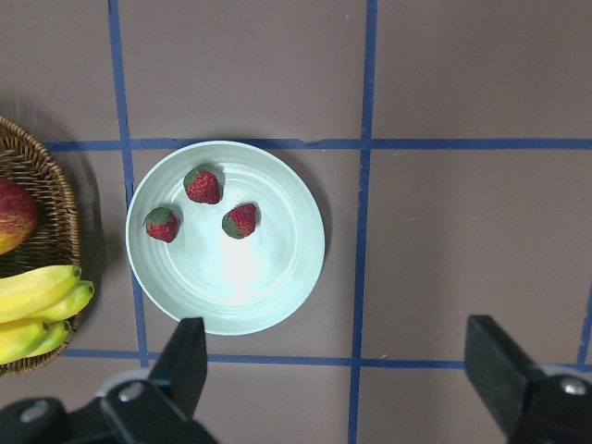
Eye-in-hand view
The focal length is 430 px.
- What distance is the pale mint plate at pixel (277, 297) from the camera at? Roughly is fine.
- Looks like 45 centimeters.
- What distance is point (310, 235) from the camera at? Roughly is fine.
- Looks like 43 centimeters.
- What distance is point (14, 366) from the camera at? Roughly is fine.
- Looks like 47 centimeters.
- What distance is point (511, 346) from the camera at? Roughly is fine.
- Looks like 12 centimeters.
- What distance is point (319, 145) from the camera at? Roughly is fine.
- Looks like 42 centimeters.
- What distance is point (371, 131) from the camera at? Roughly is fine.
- Looks like 42 centimeters.
